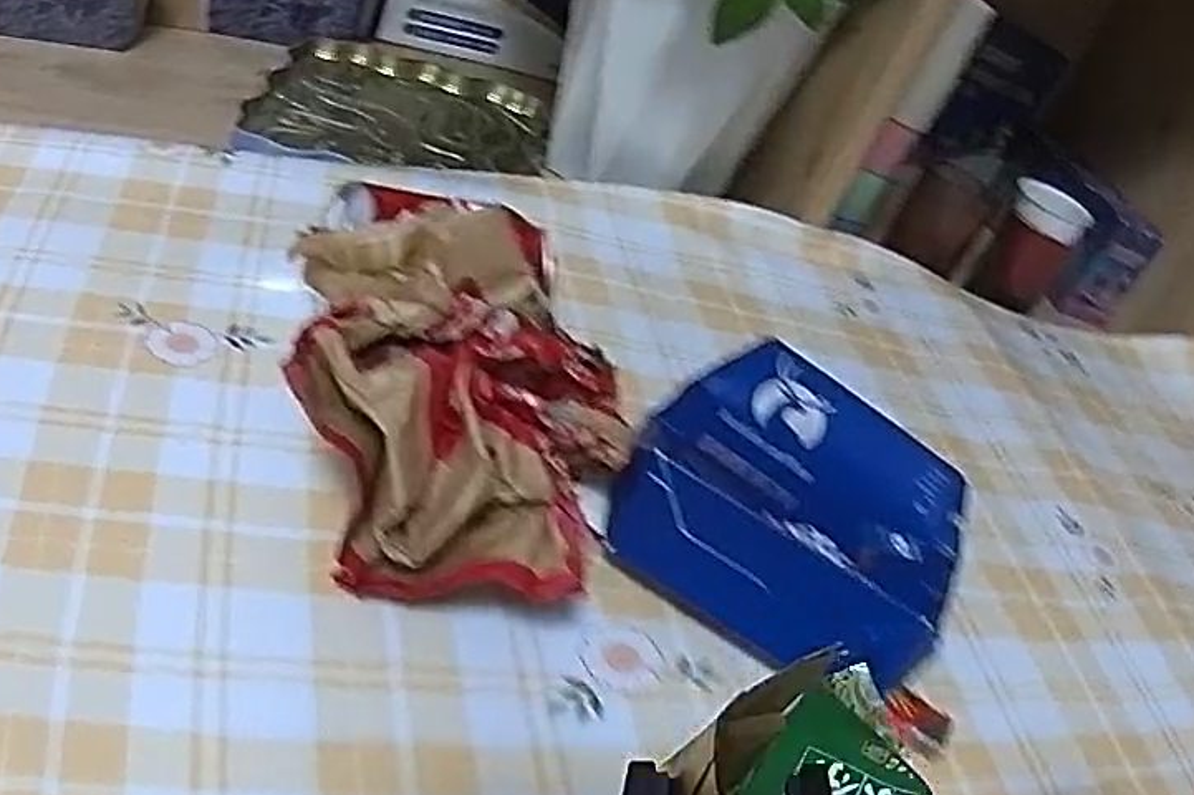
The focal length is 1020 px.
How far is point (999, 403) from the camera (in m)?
0.639
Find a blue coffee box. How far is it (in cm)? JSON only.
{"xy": [870, 514], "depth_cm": 44.5}
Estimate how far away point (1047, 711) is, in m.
0.435
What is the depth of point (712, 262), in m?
0.607
